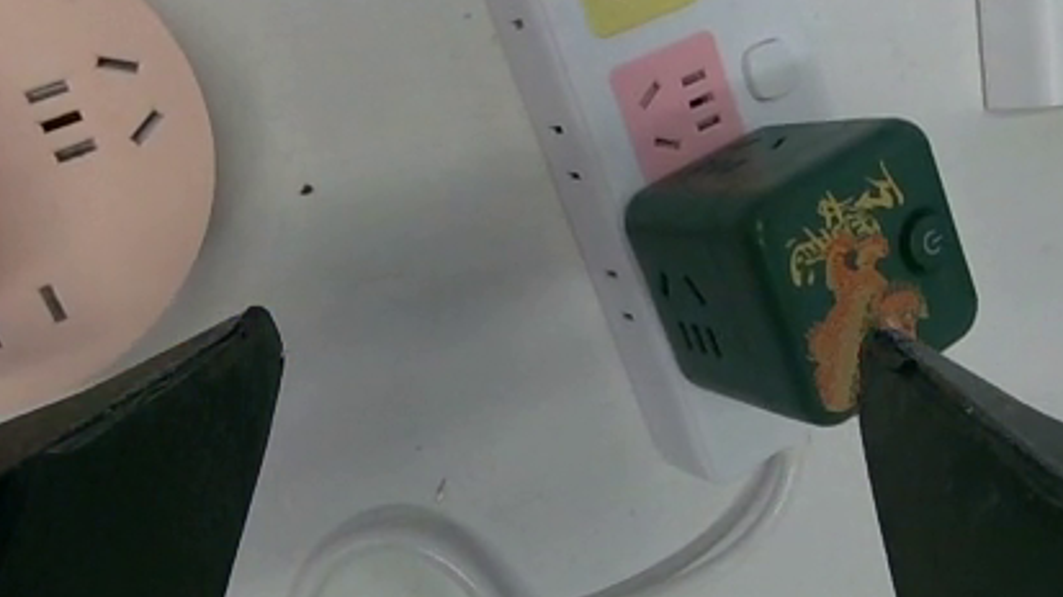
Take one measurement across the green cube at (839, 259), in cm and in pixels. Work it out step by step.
Actual size ≈ 7.5 cm
Opposite edges: (664, 330), (951, 215)
Apparent size = √((951 − 664)² + (330 − 215)²) = 309 px
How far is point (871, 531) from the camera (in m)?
0.344
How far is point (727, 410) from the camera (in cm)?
27.7
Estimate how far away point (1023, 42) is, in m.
0.340
